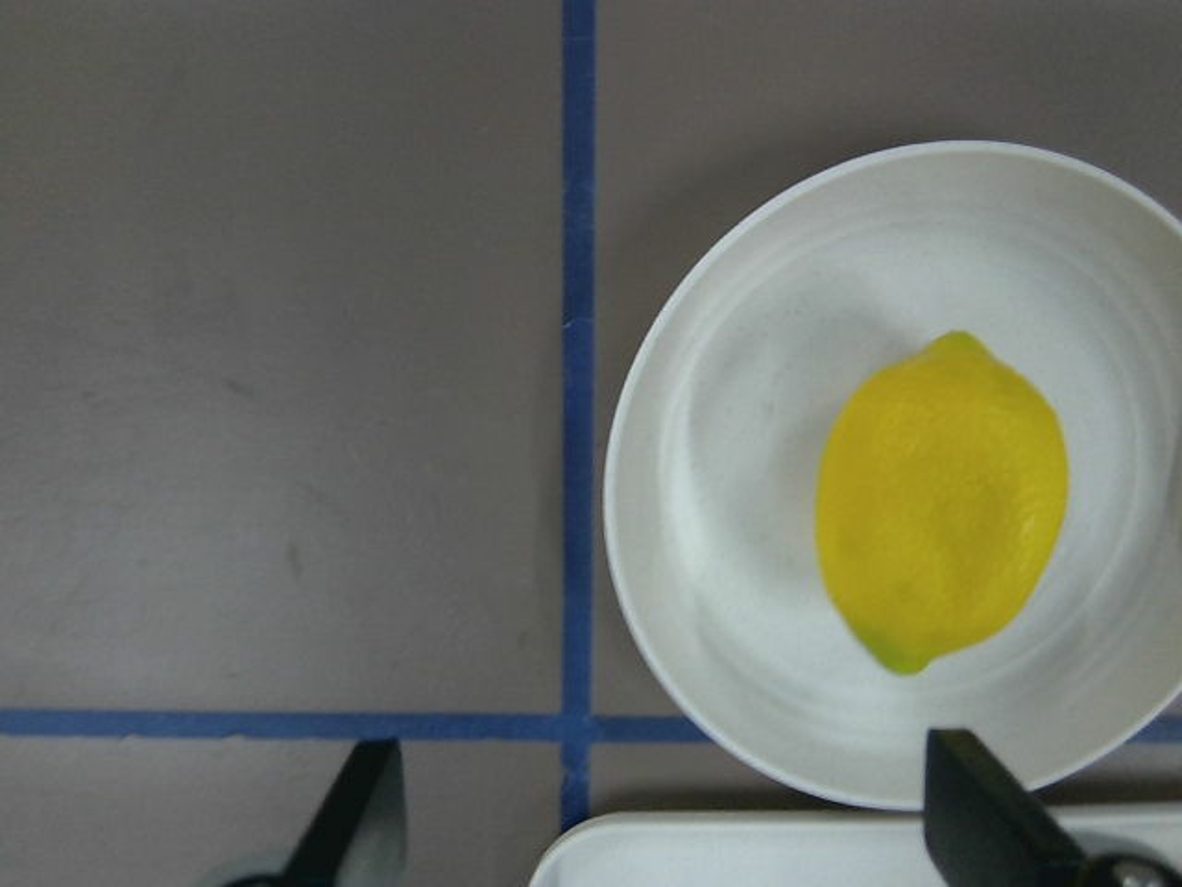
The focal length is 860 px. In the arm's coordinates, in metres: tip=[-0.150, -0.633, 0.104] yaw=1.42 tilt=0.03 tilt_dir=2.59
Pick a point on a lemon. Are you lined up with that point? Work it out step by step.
Lemon: pixel (942, 490)
Going straight down, the gripper lands at: (632, 611)
Gap right in the picture ≈ 0.076 m
Gap up in the picture ≈ 0.039 m
Picture right, in the arm's axes = (cos(yaw), sin(yaw)) = (cos(1.42), sin(1.42)) = (0.150, 0.989)
Picture up, in the arm's axes = (-sin(yaw), cos(yaw)) = (-0.989, 0.150)
Move = gap right × picture right + gap up × picture up = 0.076 × (0.150, 0.989) + 0.039 × (-0.989, 0.150) = (-0.027, 0.081) m
Goal = tip + move = (-0.150, -0.633) + (-0.027, 0.081) = (-0.177, -0.552) m
Length of the move = √((-0.027)² + 0.081²) = 0.085 m
Lined up (within 0.02 m)? 0.085 ≥ 0.02, so no
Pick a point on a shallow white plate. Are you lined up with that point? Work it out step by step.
Shallow white plate: pixel (1011, 244)
Going straight down, the gripper lands at: (632, 611)
Gap right in the picture ≈ 0.115 m
Gap up in the picture ≈ 0.106 m
Picture right, in the arm's axes = (cos(yaw), sin(yaw)) = (cos(1.42), sin(1.42)) = (0.150, 0.989)
Picture up, in the arm's axes = (-sin(yaw), cos(yaw)) = (-0.989, 0.150)
Move = gap right × picture right + gap up × picture up = 0.115 × (0.150, 0.989) + 0.106 × (-0.989, 0.150) = (-0.088, 0.130) m
Goal = tip + move = (-0.150, -0.633) + (-0.088, 0.130) = (-0.238, -0.503) m
Length of the move = √((-0.088)² + 0.130²) = 0.157 m
Lined up (within 0.02 m)? 0.157 ≥ 0.02, so no
